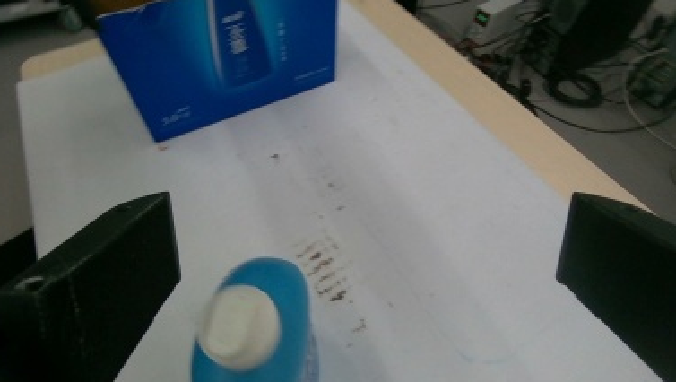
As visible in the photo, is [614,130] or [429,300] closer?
[429,300]

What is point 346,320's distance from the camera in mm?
342

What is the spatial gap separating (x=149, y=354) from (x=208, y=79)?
278 millimetres

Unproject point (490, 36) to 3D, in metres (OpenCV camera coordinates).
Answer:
(0.615, -0.623, 1.565)

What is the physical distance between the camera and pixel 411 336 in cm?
33.5

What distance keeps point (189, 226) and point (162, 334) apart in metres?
0.11

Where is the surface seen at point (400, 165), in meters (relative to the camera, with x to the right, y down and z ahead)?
(0.071, -0.028, 0.441)

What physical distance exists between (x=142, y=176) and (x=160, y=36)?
0.505ft

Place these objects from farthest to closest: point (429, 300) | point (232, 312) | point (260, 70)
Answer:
point (260, 70) > point (429, 300) > point (232, 312)

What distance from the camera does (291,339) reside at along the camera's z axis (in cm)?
17.2

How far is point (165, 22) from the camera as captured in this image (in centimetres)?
35.5

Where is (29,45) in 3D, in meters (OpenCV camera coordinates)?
(-1.347, -0.635, 1.646)

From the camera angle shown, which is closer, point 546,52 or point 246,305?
point 246,305

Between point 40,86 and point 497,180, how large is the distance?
0.60 m

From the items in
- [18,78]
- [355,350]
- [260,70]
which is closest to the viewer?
[355,350]

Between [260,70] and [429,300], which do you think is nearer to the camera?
[429,300]

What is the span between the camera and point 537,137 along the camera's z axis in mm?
484

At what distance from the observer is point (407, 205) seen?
1.347ft

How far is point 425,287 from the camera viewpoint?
0.36 m

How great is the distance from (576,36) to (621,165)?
48.0 cm

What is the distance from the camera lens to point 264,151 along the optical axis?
1.475ft

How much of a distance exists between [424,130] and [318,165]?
0.14 meters

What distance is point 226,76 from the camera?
1.417ft
